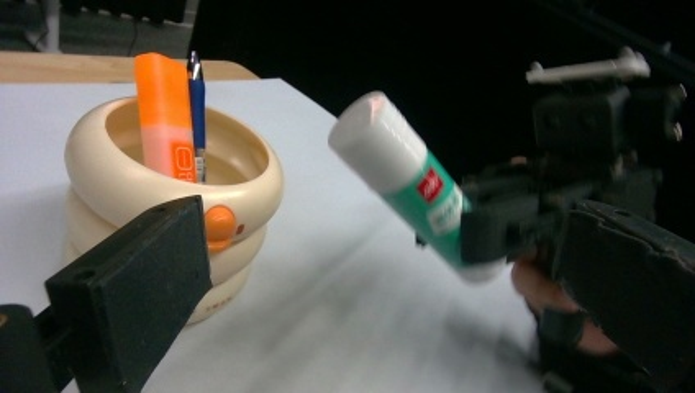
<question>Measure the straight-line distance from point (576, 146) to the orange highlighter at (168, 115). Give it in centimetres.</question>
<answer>About 22.2 cm.</answer>
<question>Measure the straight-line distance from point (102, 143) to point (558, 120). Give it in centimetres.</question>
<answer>About 23.4 cm.</answer>
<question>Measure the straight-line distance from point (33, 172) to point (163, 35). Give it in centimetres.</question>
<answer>About 226.0 cm.</answer>
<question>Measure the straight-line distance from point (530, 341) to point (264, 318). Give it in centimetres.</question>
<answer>About 26.4 cm.</answer>
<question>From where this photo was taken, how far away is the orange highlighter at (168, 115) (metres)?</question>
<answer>About 0.178 m.</answer>
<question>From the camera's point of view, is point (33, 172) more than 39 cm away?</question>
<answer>No.</answer>
